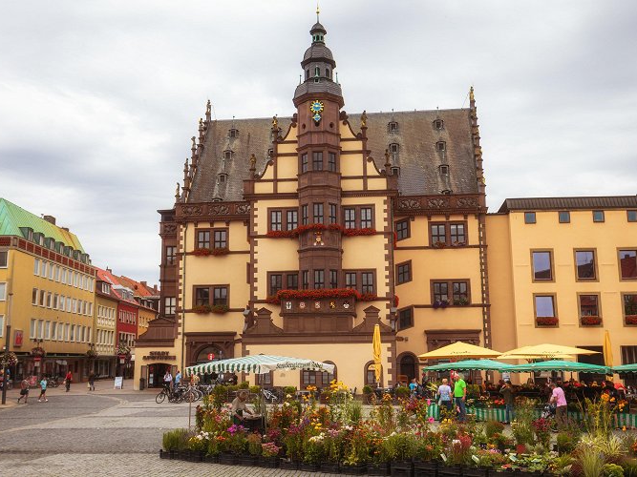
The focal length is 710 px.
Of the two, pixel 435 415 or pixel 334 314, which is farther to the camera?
pixel 334 314

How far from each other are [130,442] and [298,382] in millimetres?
22429

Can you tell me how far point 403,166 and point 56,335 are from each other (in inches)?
1662

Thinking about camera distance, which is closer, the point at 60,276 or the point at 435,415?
the point at 435,415

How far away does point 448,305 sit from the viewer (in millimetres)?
48127

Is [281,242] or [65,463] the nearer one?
[65,463]

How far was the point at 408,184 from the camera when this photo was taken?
171 feet

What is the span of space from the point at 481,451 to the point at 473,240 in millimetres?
34936

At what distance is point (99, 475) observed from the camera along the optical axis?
51.3ft

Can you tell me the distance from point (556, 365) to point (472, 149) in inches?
1170

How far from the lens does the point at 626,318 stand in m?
46.0

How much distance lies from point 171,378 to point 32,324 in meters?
27.6

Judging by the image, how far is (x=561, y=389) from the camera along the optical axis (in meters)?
24.4

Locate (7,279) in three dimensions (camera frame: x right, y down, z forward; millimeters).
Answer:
(-27979, 3647, 63470)

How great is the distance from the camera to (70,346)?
77.5 meters

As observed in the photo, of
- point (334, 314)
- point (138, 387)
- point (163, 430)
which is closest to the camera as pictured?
point (163, 430)

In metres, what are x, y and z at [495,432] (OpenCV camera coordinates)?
(4.54, 5.00, 18.13)

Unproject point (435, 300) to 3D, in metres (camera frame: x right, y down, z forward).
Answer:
(8.05, 4.28, 48.29)

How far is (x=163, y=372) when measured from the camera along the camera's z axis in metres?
52.9

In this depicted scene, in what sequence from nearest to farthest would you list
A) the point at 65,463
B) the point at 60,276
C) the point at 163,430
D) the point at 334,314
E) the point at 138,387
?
the point at 65,463 → the point at 163,430 → the point at 334,314 → the point at 138,387 → the point at 60,276

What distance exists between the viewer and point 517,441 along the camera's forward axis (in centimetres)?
1761

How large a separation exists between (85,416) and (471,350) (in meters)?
17.8

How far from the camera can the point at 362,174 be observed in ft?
156
